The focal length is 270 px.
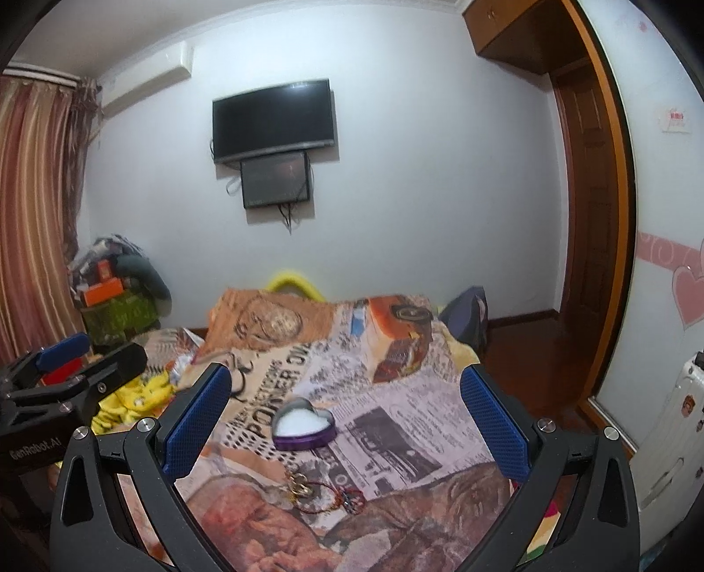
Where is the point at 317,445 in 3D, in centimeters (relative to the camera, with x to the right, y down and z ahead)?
(-3.9, 22.8, 35.6)

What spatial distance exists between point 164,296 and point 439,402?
72.94 inches

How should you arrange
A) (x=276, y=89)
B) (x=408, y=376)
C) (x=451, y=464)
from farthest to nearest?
(x=276, y=89) → (x=408, y=376) → (x=451, y=464)

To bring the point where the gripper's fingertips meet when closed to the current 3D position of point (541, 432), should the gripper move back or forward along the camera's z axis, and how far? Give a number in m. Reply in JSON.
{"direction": "back", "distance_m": 0.069}

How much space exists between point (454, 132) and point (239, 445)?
182.4cm

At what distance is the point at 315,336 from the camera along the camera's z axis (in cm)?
78.6

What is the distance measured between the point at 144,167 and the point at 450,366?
82.04 inches

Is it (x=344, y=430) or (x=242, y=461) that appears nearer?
(x=242, y=461)

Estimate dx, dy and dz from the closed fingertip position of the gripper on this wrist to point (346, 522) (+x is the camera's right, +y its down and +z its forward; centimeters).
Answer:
(0.3, 22.1, 9.2)

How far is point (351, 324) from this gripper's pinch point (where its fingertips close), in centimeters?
79.0

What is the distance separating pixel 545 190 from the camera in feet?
4.874

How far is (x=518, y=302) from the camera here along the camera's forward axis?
174.3 cm

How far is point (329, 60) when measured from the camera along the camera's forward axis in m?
1.237

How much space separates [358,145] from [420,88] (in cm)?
59.0

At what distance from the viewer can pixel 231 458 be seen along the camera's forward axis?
0.301 m

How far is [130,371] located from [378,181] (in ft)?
5.146

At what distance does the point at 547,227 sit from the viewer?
156.9 cm

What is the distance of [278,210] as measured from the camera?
1.523 metres

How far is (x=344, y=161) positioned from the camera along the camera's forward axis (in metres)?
1.447

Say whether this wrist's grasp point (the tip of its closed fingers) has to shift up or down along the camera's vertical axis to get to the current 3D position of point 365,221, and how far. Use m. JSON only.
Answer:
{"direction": "up", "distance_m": 0.440}

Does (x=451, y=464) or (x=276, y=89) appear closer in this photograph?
(x=451, y=464)

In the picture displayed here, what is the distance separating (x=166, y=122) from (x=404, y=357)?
1.997 metres

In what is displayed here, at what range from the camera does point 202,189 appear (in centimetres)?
145.6

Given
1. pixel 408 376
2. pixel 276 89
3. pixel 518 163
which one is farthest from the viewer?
pixel 518 163

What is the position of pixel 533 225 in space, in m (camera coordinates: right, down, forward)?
(1.363, -0.467, 1.565)

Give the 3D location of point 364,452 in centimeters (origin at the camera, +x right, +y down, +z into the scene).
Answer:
(3.0, 22.8, 33.5)

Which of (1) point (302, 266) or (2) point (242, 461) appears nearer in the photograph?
(2) point (242, 461)
